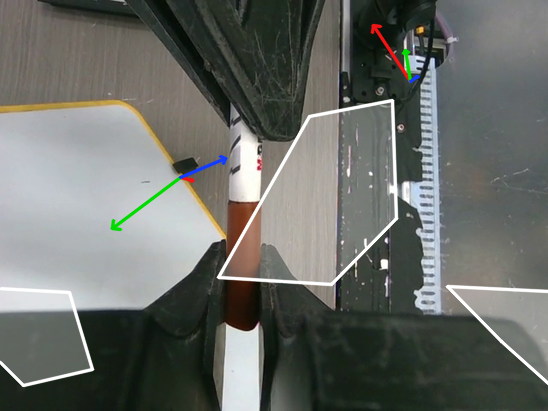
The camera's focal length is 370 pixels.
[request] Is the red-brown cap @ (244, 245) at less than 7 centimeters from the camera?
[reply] no
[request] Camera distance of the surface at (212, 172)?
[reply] 45.2 centimeters
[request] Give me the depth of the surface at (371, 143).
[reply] 48.8 centimeters
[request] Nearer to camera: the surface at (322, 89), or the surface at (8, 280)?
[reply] the surface at (8, 280)
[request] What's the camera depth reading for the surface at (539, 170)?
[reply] 51.8 centimeters
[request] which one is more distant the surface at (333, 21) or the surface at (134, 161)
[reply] the surface at (333, 21)
